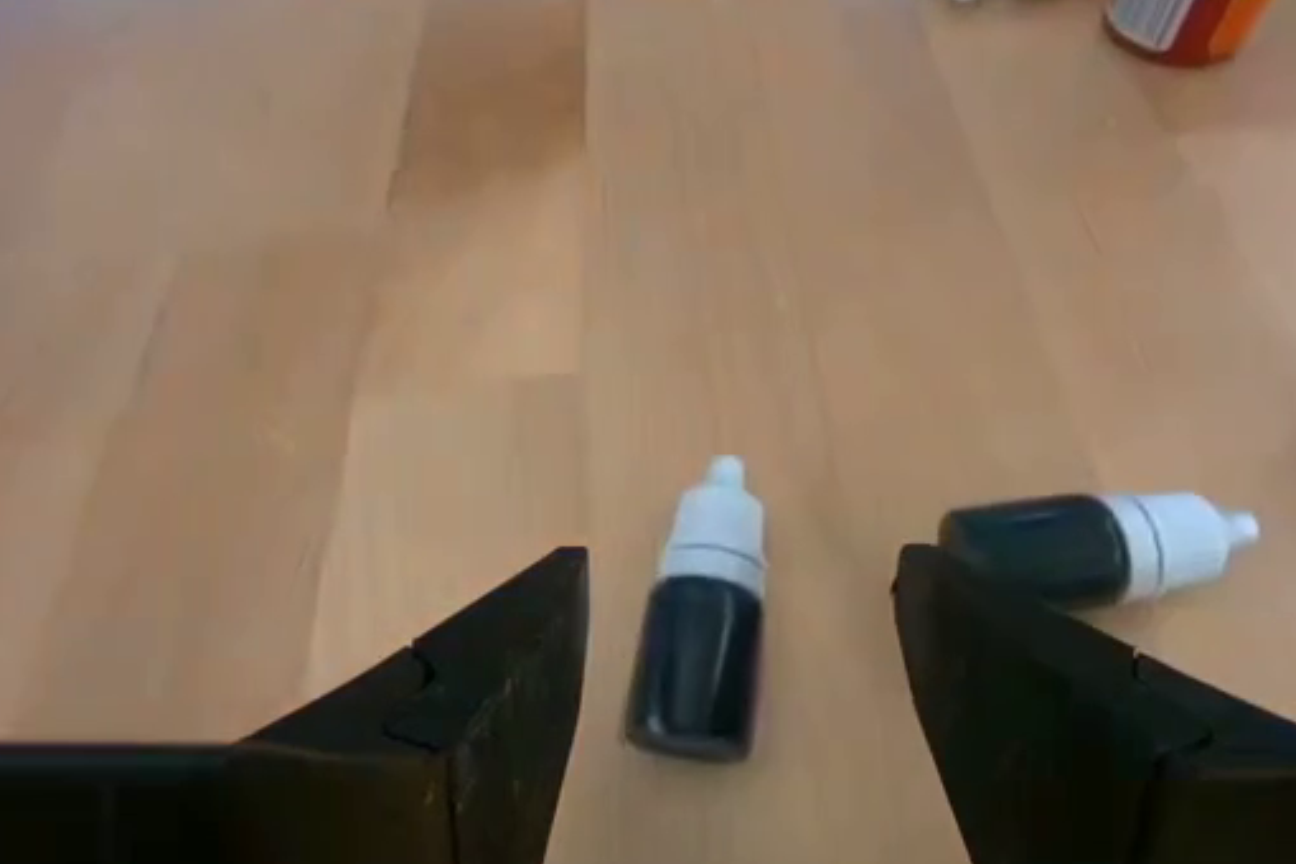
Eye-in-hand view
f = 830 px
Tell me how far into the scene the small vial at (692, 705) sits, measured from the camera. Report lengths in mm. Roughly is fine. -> 115 mm
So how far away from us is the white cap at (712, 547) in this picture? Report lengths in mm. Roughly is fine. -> 126 mm
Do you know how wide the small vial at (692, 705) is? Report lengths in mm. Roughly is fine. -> 17 mm
